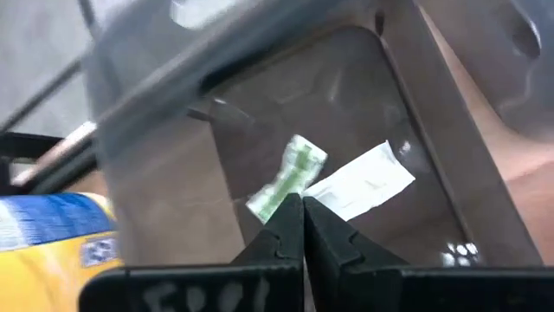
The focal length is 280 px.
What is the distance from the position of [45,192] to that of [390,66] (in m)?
0.287

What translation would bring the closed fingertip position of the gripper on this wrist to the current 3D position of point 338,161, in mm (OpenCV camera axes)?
(25, -17, 59)

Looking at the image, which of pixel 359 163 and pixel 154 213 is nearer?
pixel 359 163

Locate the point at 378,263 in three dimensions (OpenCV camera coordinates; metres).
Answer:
(0.021, 0.023, 0.060)

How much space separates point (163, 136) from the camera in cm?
21.1

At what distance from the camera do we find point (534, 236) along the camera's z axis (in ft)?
0.440

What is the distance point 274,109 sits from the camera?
7.24 inches

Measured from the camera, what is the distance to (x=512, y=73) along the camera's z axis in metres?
0.135

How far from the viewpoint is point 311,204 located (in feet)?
0.317

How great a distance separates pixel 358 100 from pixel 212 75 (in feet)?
0.307

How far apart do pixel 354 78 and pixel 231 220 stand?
0.389 ft

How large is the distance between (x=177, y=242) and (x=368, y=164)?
5.57 inches

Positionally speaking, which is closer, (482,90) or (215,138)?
(482,90)

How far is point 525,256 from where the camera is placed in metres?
0.135

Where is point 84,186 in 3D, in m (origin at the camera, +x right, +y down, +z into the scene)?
(-0.165, 0.024, 0.235)

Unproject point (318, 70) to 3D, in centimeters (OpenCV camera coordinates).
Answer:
(2.5, -5.5, 17.7)

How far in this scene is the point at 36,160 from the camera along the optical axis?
0.246 metres

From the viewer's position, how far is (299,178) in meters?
0.174

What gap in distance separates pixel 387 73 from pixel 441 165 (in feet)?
0.197

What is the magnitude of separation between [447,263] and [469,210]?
0.098 ft

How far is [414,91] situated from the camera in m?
0.156

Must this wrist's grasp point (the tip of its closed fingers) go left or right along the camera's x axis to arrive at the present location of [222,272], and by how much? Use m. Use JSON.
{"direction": "left", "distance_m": 0.017}

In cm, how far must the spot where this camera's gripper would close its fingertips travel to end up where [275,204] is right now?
6.9

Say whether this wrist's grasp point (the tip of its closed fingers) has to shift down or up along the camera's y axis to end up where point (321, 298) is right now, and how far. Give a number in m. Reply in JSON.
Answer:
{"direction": "down", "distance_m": 0.021}

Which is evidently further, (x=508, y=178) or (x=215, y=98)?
(x=215, y=98)
